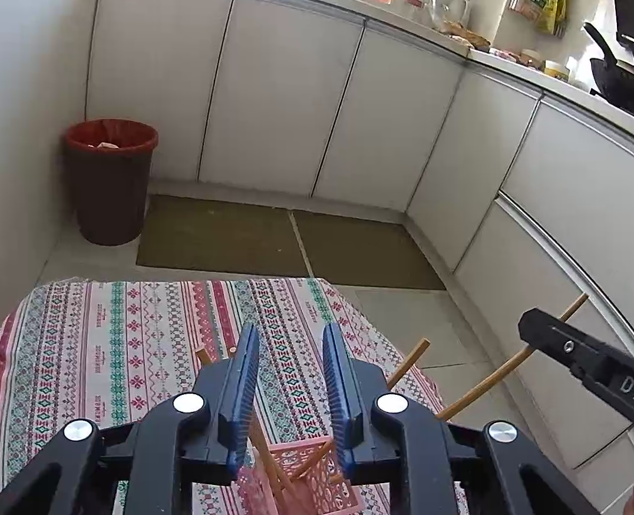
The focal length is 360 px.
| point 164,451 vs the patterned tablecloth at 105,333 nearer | Point 164,451. |
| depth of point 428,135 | 48.6 inches. |
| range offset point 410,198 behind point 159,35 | 23.0 inches. |
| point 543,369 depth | 30.2 inches. |
